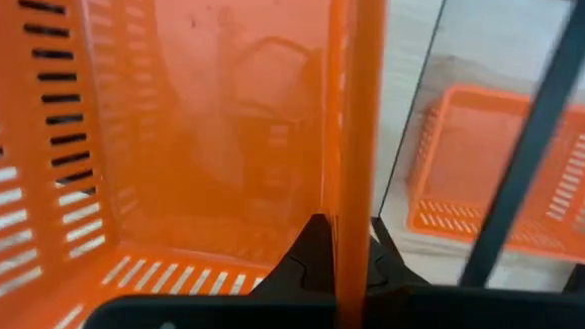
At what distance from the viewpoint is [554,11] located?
25.9 cm

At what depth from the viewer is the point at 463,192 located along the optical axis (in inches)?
11.80

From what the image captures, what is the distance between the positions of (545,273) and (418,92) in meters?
0.228

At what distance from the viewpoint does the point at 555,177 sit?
11.26 inches

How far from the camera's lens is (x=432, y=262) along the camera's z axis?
12.78 inches

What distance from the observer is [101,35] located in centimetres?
17.6

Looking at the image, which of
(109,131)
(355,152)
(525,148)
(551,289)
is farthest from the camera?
(551,289)

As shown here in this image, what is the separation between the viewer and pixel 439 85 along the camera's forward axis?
0.277m

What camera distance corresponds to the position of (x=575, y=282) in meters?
0.310

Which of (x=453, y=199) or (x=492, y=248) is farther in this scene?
(x=453, y=199)

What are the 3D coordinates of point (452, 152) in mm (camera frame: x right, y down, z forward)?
(142, -10, 291)

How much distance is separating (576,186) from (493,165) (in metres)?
0.063

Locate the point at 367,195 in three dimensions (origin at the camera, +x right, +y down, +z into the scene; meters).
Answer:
(0.012, 0.005, 0.053)

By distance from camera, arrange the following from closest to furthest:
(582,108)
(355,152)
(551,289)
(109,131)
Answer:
(355,152) < (109,131) < (582,108) < (551,289)

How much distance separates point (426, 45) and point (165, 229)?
0.772ft

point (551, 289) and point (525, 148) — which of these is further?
point (551, 289)

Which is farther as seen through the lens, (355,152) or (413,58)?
(413,58)

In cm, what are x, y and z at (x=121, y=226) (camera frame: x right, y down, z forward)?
(-10.7, 3.9, 20.4)

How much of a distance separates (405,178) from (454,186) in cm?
4.5

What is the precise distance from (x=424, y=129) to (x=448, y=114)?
0.076 ft

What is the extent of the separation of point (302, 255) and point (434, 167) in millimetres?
257

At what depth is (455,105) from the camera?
0.279 meters

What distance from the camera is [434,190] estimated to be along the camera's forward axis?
0.987 feet
